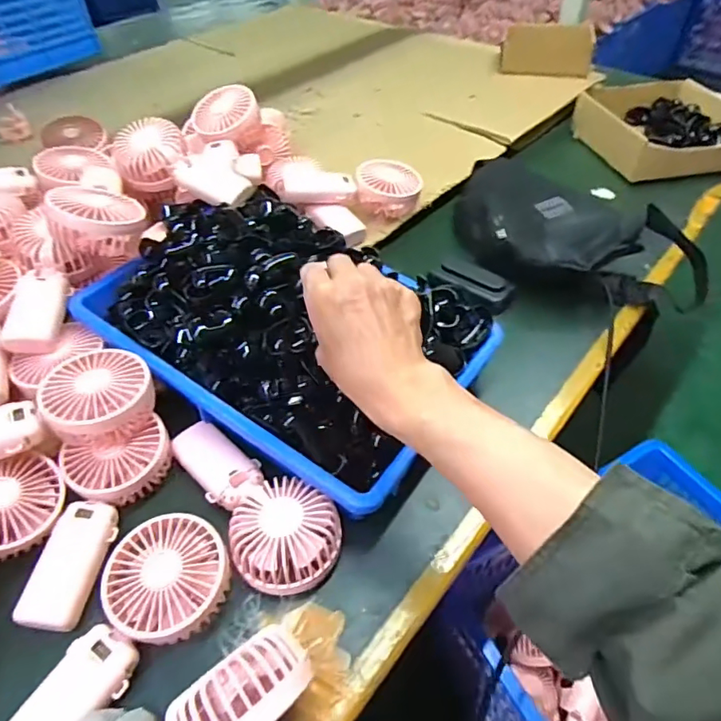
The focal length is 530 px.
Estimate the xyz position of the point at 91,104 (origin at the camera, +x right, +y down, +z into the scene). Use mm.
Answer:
(-539, -513, 1055)

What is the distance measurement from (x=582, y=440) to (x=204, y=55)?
111.1cm

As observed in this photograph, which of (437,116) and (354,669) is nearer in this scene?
(354,669)

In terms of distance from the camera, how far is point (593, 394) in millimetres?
567

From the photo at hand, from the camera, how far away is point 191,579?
0.39 meters

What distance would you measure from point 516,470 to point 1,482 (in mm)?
395

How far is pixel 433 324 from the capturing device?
49.2 cm

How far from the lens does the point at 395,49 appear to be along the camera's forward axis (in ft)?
3.75

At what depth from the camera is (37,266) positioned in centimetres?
52.6

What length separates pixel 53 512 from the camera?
0.43 m

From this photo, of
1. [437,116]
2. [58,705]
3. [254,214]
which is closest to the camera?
[58,705]

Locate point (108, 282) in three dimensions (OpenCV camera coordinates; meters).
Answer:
(-0.261, -0.080, 0.544)

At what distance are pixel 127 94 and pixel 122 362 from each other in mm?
878

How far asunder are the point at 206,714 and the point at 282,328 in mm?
302

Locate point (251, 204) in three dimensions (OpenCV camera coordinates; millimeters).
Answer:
(-122, -175, 591)

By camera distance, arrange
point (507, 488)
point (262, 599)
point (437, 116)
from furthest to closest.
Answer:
point (437, 116), point (262, 599), point (507, 488)

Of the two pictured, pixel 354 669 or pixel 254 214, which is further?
pixel 254 214

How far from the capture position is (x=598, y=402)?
1.868ft

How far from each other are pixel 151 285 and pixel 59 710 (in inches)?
13.43

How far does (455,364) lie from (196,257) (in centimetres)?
27.3

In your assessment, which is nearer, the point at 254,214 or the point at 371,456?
the point at 371,456

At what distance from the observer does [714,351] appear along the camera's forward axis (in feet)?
5.36

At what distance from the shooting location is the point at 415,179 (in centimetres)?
70.0
